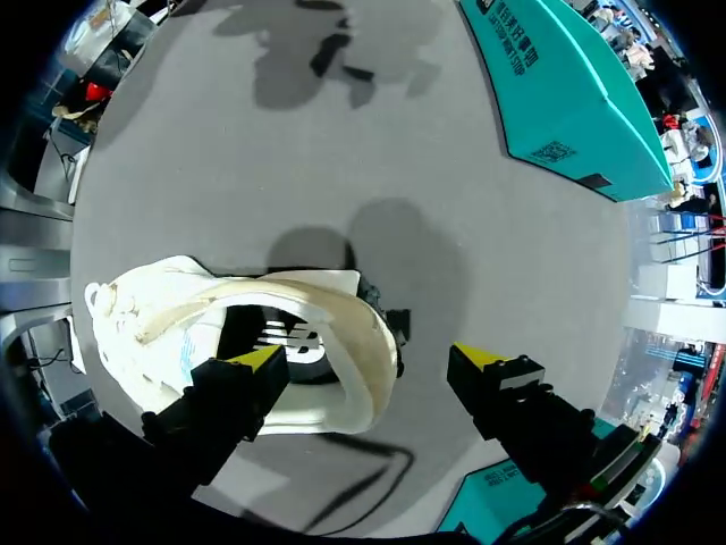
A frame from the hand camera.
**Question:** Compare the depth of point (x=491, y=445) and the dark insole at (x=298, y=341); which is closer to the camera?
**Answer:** The dark insole at (x=298, y=341)

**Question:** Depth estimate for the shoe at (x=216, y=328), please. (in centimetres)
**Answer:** 10.1 centimetres

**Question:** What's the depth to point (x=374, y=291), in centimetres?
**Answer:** 19.2 centimetres

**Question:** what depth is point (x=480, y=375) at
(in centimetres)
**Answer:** 7.4 centimetres

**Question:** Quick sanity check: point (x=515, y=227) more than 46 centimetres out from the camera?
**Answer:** No

